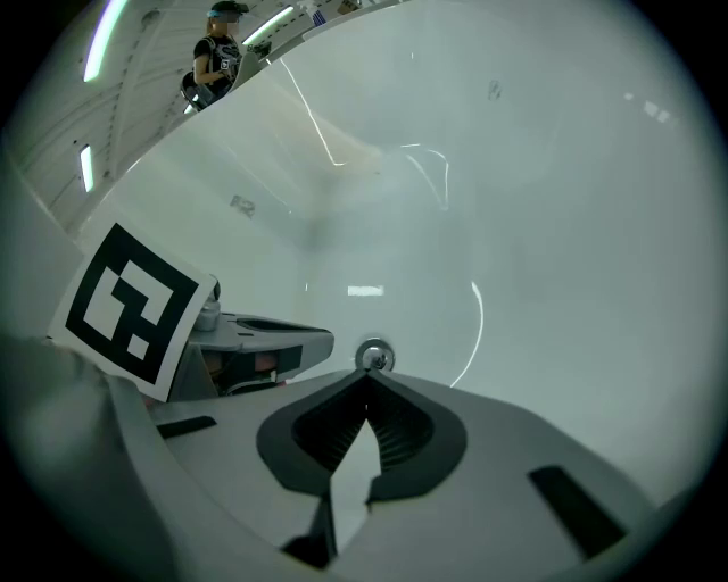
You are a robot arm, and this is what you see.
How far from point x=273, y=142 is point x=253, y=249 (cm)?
About 36.2 cm.
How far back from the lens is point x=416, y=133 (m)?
0.417 m or so.
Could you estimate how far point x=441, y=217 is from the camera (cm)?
31.4 cm or so.
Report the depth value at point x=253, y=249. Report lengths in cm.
It's 31.5 cm away.
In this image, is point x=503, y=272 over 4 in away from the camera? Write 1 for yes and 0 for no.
1
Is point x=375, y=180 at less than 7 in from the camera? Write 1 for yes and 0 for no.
0
